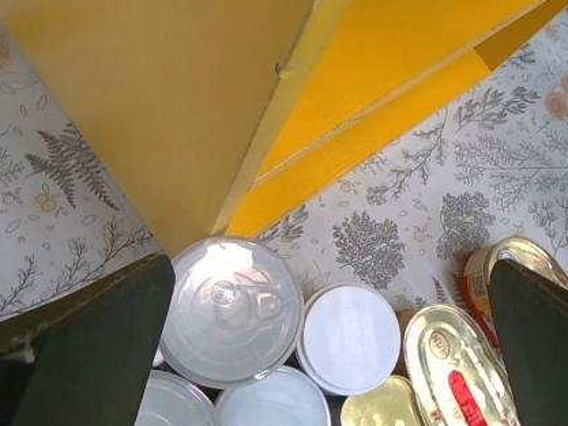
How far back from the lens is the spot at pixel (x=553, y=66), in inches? 20.4 inches.
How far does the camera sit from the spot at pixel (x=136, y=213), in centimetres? Roughly 37.9 centimetres from the viewpoint.
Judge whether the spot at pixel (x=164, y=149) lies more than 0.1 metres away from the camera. Yes.
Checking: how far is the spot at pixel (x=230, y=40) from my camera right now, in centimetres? Roughly 12.2 centimetres from the viewpoint.
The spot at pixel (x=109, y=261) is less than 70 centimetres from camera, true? Yes.
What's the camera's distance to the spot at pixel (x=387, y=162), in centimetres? Depth: 43.9 centimetres.
